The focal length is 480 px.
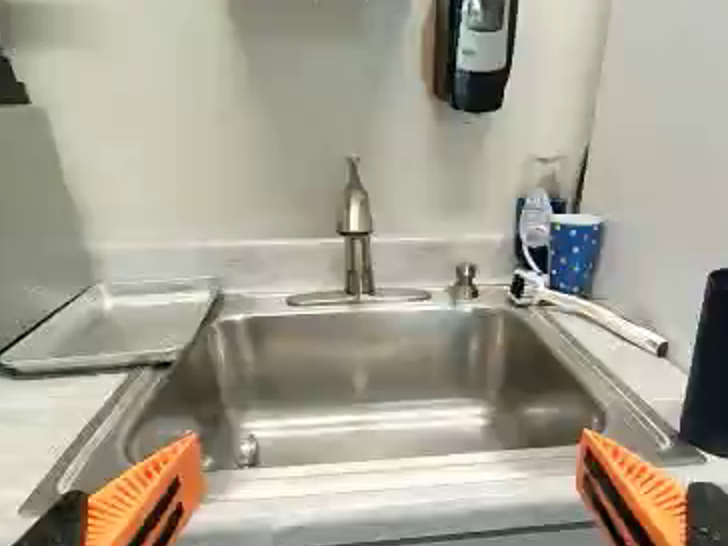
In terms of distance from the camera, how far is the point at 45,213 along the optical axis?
0.81m

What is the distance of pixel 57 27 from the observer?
2.731ft

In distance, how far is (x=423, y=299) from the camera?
0.87 meters

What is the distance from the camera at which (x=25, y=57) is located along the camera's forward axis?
83.9 centimetres

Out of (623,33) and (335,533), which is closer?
(335,533)

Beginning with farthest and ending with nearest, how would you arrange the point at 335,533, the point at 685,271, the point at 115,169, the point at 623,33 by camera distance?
the point at 115,169
the point at 623,33
the point at 685,271
the point at 335,533

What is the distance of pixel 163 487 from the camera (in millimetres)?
147

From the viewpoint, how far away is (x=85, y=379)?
620 mm

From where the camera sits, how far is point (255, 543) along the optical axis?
38.4cm

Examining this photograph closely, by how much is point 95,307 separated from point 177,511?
31.91 inches

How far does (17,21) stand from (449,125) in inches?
28.19

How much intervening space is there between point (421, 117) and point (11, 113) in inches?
24.91

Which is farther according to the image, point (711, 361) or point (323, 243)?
point (323, 243)

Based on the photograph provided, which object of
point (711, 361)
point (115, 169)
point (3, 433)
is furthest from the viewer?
point (115, 169)

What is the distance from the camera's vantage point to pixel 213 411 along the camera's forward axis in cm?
75.6

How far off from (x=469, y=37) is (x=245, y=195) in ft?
1.52

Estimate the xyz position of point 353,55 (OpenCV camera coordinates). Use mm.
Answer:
(-17, -364, 866)

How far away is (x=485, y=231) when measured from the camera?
3.171 feet

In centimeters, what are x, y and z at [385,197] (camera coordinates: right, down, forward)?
(4.1, -14.1, 93.8)

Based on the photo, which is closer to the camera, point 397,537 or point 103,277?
point 397,537

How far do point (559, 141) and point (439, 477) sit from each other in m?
0.72

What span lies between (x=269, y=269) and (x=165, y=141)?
28.0 centimetres

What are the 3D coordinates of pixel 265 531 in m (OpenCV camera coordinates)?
(-0.084, 0.217, 0.382)
